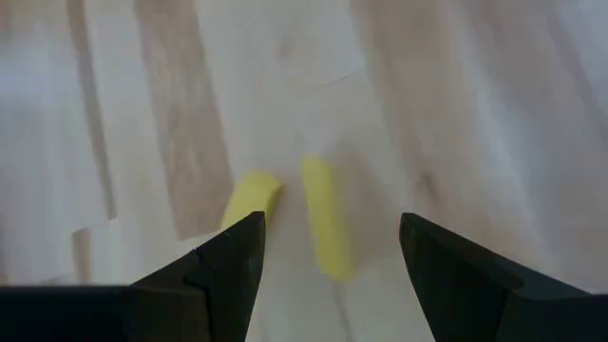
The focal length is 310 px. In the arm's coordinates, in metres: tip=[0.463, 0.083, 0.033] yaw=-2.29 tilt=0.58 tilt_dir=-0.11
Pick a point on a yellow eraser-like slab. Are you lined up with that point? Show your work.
Yellow eraser-like slab: pixel (321, 186)
Spot straight below the gripper: (355, 219)
Gap right in the image ≈ -0.016 m
Gap up in the image ≈ 0.015 m
Image right, in the arm's axes = (cos(yaw), sin(yaw)) = (cos(-2.29), sin(-2.29)) = (-0.659, -0.752)
Image up, in the arm's axes = (-sin(yaw), cos(yaw)) = (0.752, -0.659)
Move = gap right × image right + gap up × image up = -0.016 × (-0.659, -0.752) + 0.015 × (0.752, -0.659) = (0.022, 0.002) m
Target = tip + move = (0.463, 0.083) + (0.022, 0.002) = (0.485, 0.085) m
Length of the move = √(0.022² + 0.002²) = 0.022 m
Lined up (within 0.02 m)? 0.022 ≥ 0.02, so no
